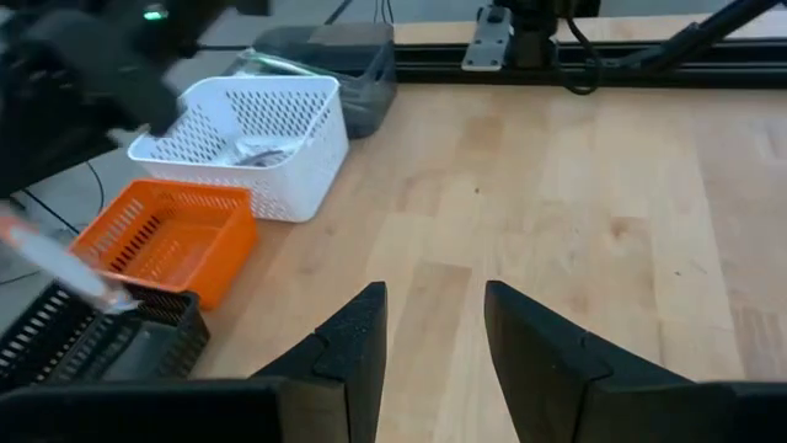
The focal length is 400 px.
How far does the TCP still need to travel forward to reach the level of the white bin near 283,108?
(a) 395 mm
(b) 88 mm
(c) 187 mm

a

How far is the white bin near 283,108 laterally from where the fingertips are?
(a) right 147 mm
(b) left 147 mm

b

